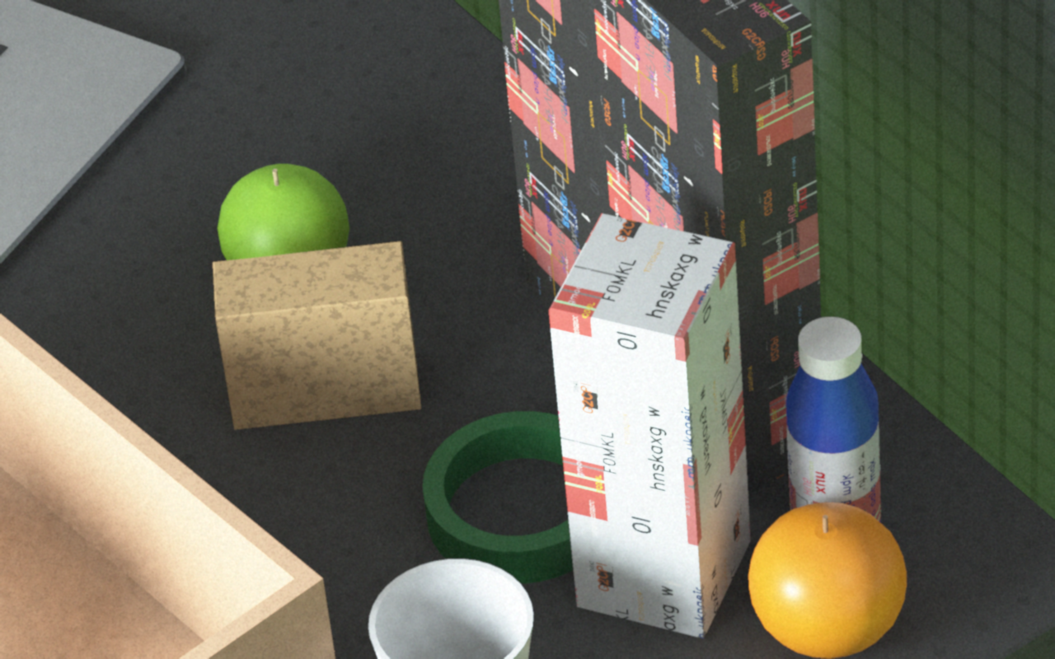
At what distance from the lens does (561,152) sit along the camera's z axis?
2290mm

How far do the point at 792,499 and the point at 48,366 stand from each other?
14.71 inches

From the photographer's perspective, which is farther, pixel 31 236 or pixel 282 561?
pixel 31 236

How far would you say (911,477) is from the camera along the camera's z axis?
2294 millimetres

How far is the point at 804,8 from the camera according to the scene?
2488mm

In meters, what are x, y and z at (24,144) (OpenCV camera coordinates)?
(-0.279, -0.103, 2.502)

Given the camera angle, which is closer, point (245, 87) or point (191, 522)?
point (191, 522)

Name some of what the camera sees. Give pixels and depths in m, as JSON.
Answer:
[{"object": "bottle", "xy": [832, 421], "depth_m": 2.182}]

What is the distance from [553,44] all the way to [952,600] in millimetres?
339

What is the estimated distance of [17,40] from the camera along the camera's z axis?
2565 mm

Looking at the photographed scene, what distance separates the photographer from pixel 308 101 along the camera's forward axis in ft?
8.297

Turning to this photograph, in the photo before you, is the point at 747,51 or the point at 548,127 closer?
the point at 747,51

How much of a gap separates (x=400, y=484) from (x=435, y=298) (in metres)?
0.136

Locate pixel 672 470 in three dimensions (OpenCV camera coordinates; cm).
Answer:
(6.9, 6.7, 214.6)

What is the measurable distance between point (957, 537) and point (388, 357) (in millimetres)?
307

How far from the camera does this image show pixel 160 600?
2.263 metres

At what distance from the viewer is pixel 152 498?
7.211 ft

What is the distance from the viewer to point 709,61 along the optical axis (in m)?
2.087
